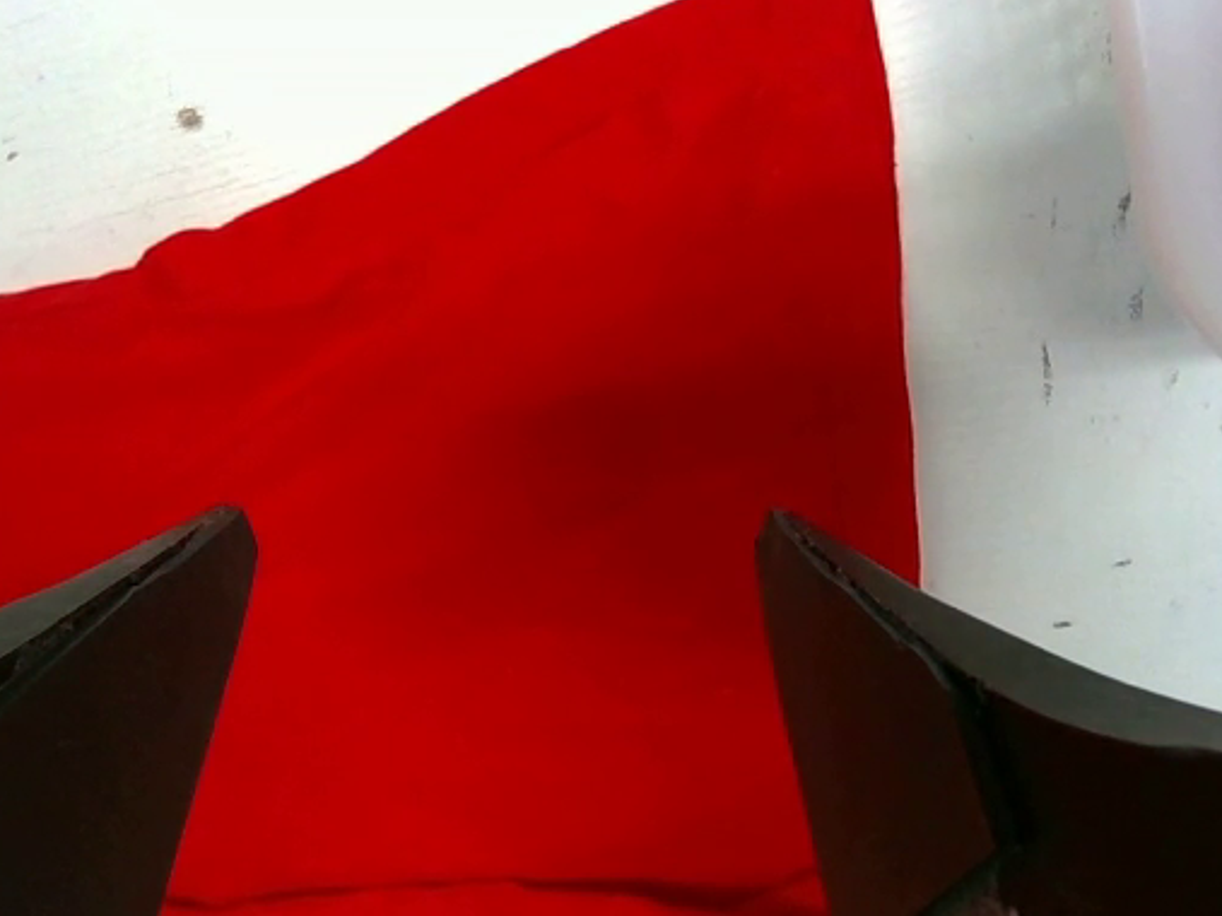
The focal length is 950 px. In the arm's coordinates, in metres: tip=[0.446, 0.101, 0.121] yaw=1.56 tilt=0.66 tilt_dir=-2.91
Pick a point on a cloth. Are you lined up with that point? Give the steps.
Cloth: at (507, 379)
Where the gripper would land if lowered vertically: (593, 393)
Offset right in the image ≈ -0.023 m
Offset up in the image ≈ 0.003 m
Image right, in the arm's axes = (cos(yaw), sin(yaw)) = (cos(1.56), sin(1.56)) = (0.011, 1.000)
Image up, in the arm's axes = (-sin(yaw), cos(yaw)) = (-1.000, 0.011)
Move = offset right * image right + offset up * image up = -0.023 * (0.011, 1.000) + 0.003 * (-1.000, 0.011) = (-0.003, -0.023) m
Goal = tip + move = (0.446, 0.101) + (-0.003, -0.023) = (0.443, 0.078) m
Length of the move = sqrt((-0.003)^2 + (-0.023)^2) = 0.023 m
Lined up (within 0.02 m)? 0.023 >= 0.02, so no
